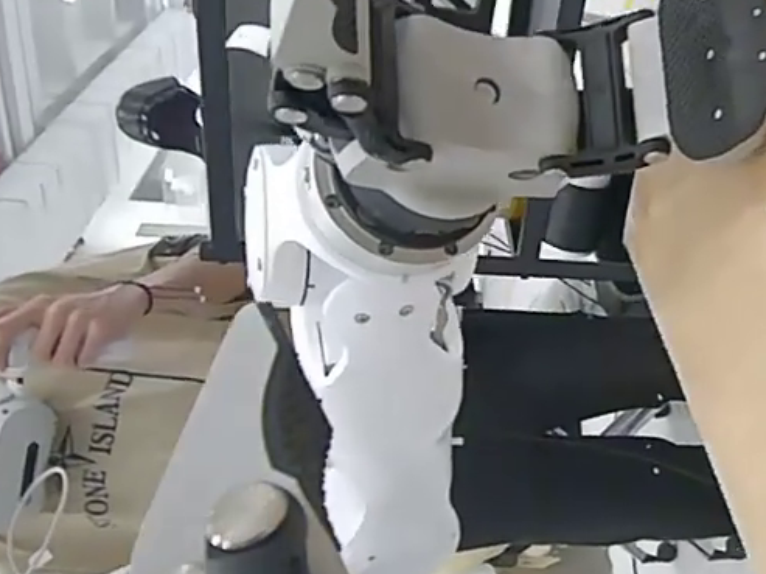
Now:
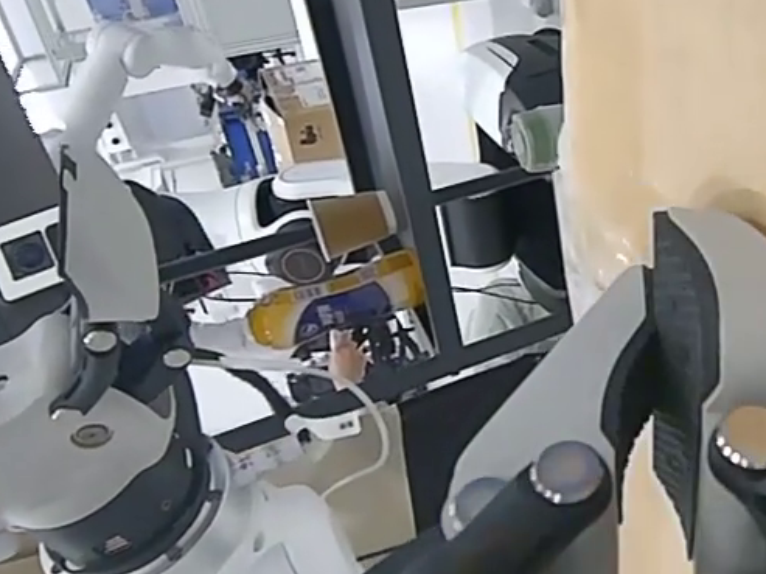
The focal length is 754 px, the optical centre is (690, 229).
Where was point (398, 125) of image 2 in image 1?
hidden
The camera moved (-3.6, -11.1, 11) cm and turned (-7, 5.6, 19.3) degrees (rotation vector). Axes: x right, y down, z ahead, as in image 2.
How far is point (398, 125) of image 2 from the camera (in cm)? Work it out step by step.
In image 1: hidden, so can't triangulate
Depth by eye: about 60.7 cm
